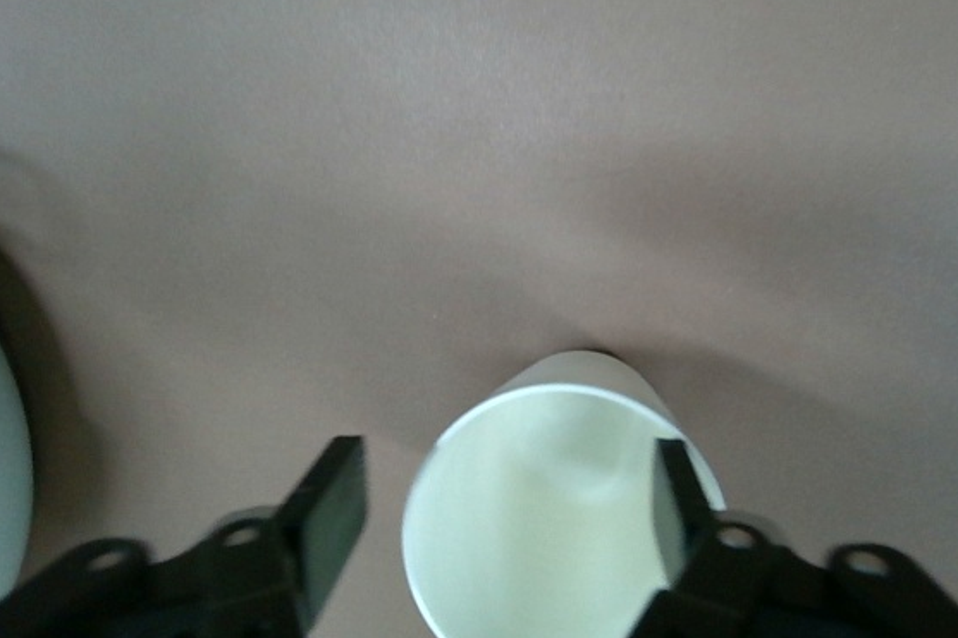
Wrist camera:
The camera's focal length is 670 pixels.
Find the gripper displacement, left-right and up-down in the camera view, that aligns it with the cup seen at (x=518, y=576).
=> Right: 0.1 cm; down: 4.3 cm.
How much approach distance remains between the fingertips and the cup seen at (x=518, y=576)?
=> 3.1 cm.
